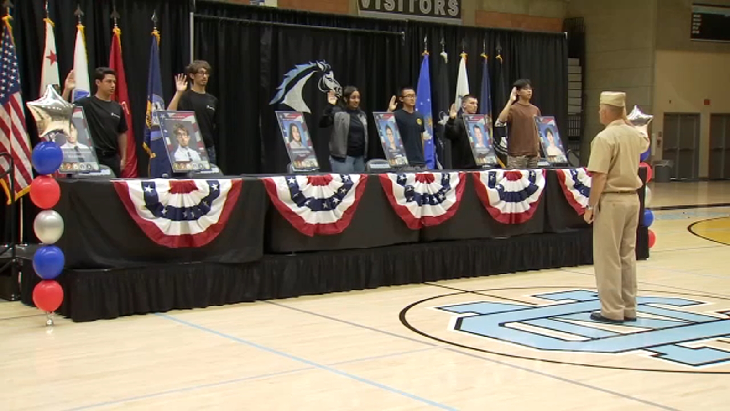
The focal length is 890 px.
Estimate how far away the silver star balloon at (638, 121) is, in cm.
884.4
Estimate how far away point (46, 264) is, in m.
5.883
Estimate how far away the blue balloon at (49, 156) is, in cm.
589.1
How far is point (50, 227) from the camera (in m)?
5.840
